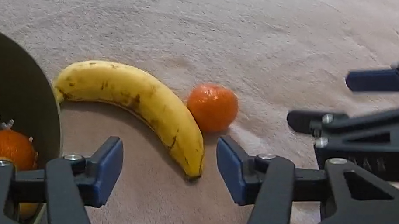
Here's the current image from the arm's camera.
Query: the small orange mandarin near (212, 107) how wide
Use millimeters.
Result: 43 millimeters
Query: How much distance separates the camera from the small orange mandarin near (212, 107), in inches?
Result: 11.2 inches
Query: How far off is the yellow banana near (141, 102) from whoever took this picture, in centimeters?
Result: 28.1 centimeters
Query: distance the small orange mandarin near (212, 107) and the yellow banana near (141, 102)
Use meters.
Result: 0.062 meters
